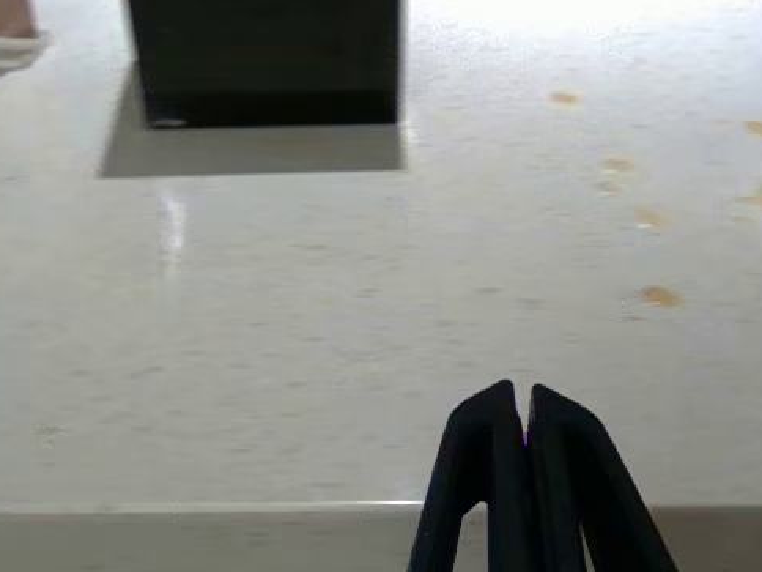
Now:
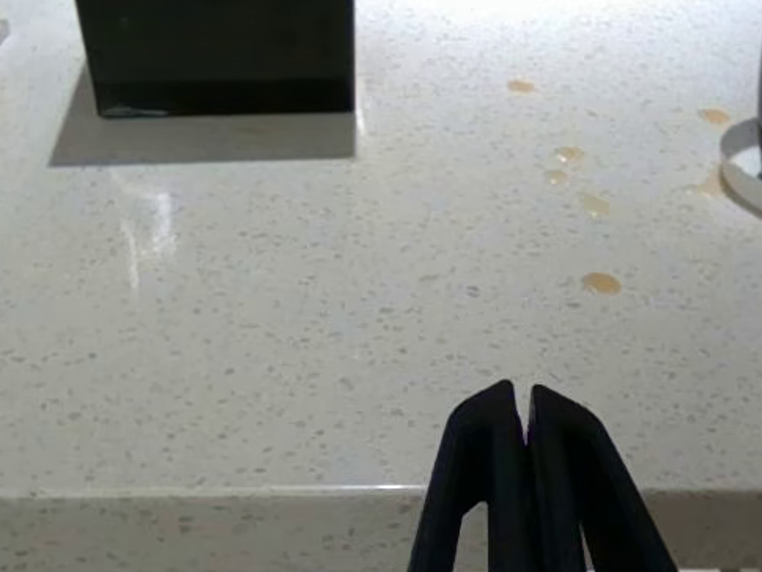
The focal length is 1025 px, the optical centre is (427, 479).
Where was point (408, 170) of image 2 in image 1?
[458, 182]
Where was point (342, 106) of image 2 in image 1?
[389, 117]
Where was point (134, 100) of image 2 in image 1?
[183, 111]
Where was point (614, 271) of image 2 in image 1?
[671, 285]
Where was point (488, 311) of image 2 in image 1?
[548, 324]
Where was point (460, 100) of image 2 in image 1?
[504, 111]
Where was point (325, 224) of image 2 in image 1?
[378, 236]
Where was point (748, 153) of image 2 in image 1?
out of view
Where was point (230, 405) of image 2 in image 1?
[297, 419]
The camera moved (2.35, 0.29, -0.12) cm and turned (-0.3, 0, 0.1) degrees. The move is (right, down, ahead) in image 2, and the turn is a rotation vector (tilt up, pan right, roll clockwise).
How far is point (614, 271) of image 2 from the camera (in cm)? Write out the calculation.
Match in image 1: (671, 285)
Lens distortion: small
Without the rotation = (671, 285) rotated by (0.3, 0, -0.1) degrees = (671, 279)
Parallax in x = 671 - 614 = 57 px
Pixels from centre = 671 - 427 = 244 px
Depth = (focal length * move right - pixels from centre * move ahead) / parallax = (1025 * 2.35 - 244 * (-0.12)) / 57 = (2408.75 - (-29.28)) / 57 = 2438.03 / 57 = 42.8 cm
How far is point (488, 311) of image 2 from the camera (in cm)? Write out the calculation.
Match in image 1: (548, 324)
Lens distortion: small
Without the rotation = (548, 324) rotated by (0.3, 0, -0.1) degrees = (548, 318)
Parallax in x = 548 - 488 = 60 px
Pixels from centre = 548 - 427 = 121 px
Depth = (focal length * move right - pixels from centre * move ahead) / parallax = (1025 * 2.35 - 121 * (-0.12)) / 60 = (2408.75 - (-14.52)) / 60 = 2423.27 / 60 = 40.4 cm
